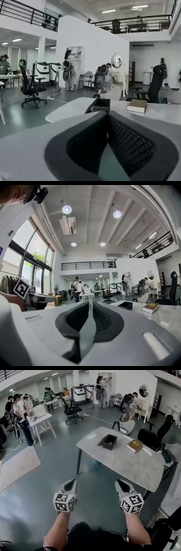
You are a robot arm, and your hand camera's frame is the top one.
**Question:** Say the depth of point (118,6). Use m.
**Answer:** 6.787 meters

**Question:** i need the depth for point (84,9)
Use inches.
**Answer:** 273.3 inches

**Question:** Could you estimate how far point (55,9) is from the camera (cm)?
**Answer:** 624.4 centimeters

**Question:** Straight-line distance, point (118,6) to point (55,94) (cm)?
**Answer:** 803.4 centimeters

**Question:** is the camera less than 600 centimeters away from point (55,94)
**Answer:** yes

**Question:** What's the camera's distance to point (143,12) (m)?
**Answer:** 6.746 meters

